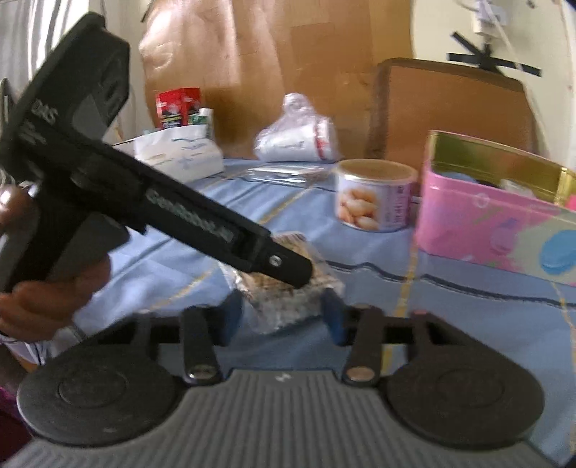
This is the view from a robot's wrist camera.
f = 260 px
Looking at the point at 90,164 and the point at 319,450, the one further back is the point at 90,164.
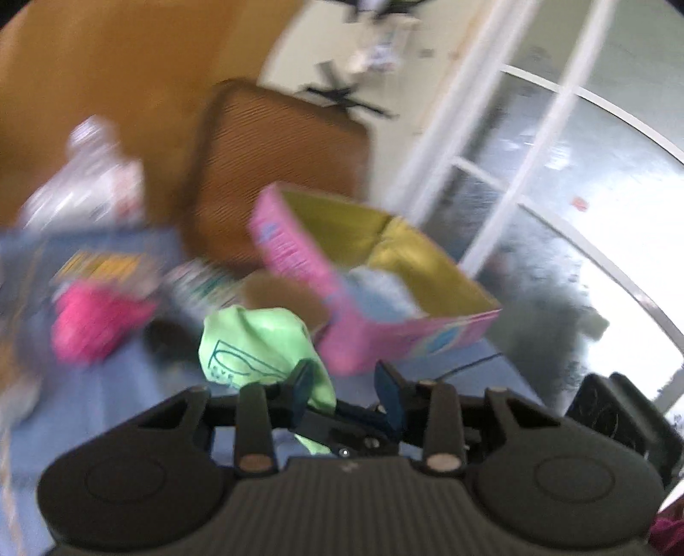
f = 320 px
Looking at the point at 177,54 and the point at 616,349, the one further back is the point at 616,349.
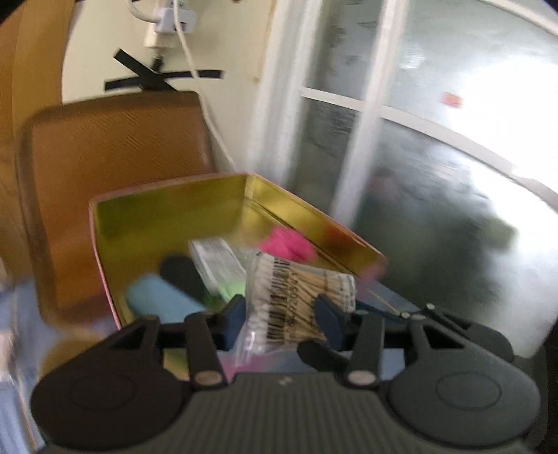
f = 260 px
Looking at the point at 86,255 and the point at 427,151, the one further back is the point at 427,151.
